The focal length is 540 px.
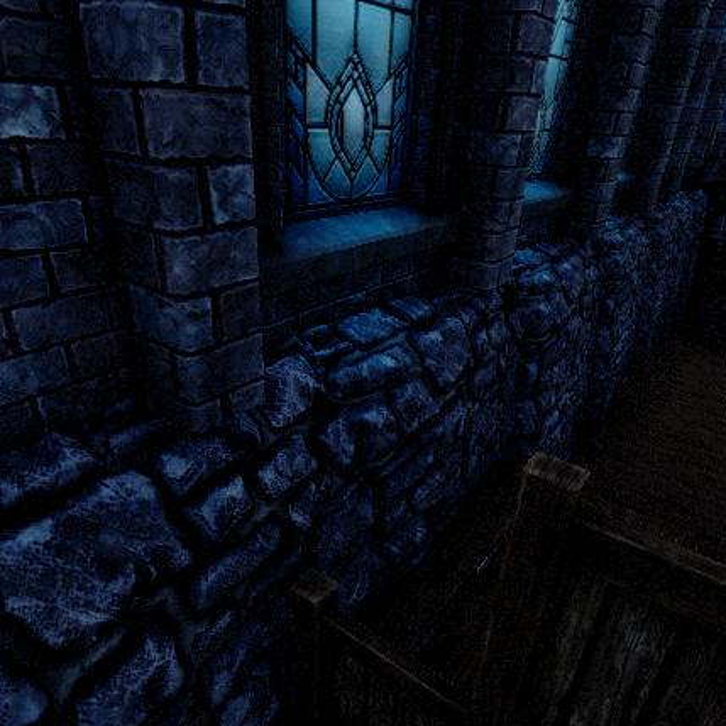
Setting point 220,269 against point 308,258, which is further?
point 308,258

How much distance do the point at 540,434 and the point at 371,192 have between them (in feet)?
12.0

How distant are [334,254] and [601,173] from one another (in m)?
4.75

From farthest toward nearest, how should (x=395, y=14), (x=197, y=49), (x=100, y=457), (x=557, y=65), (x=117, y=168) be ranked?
(x=557, y=65), (x=395, y=14), (x=100, y=457), (x=117, y=168), (x=197, y=49)

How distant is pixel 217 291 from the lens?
2.32 metres

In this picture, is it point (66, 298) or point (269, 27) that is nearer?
point (66, 298)

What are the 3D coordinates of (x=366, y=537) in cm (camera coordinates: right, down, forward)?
(3, 121, 363)

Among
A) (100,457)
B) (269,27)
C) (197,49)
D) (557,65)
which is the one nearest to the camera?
(197,49)

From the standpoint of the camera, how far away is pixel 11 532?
6.32ft

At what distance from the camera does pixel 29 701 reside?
69.7 inches

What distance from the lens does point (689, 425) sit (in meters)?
8.55

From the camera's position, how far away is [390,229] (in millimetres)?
3741

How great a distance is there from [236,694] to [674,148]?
11462mm

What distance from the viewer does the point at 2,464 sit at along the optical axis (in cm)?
213

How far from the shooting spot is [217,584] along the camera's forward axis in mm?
2416

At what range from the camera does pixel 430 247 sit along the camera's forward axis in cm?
417

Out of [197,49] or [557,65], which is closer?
[197,49]

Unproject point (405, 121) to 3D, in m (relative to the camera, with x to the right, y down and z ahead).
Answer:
(0.30, -1.65, 3.88)

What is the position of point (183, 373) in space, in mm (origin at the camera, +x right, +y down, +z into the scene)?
(-764, 53, 2347)

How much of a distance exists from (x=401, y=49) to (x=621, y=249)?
5755 mm

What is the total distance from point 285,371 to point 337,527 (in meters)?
0.98

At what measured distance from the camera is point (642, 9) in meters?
5.92

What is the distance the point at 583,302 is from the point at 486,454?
262cm
